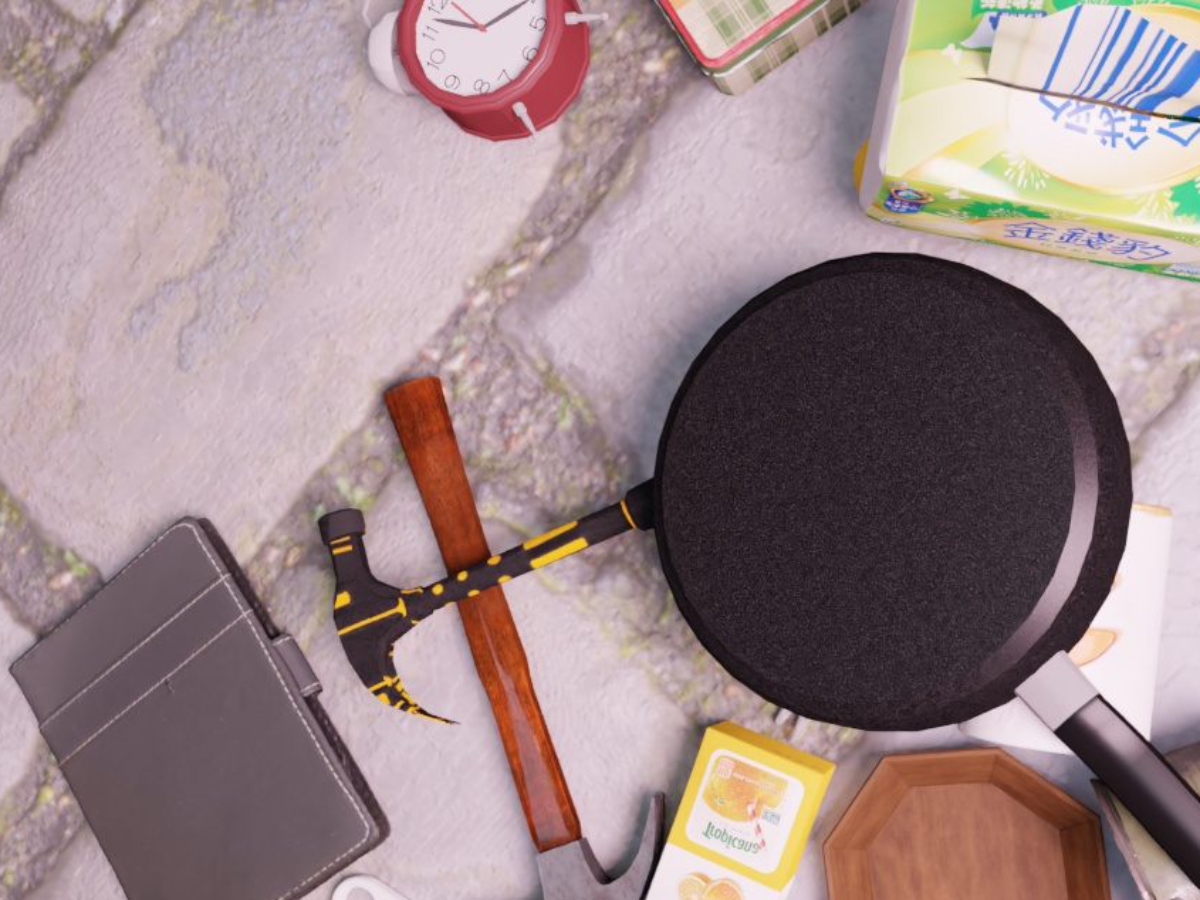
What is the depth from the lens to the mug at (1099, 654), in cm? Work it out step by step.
Edges: (1171, 510), (988, 743)
Real span across the view ≈ 12.9 cm
Apparent span = √((1171 − 988)² + (743 − 510)²) = 296 px
Focal length ≈ 1300 px
Distance from the camera = focal length × real span / apparent span = 1300 × 12.9 / 296 = 56.7 cm
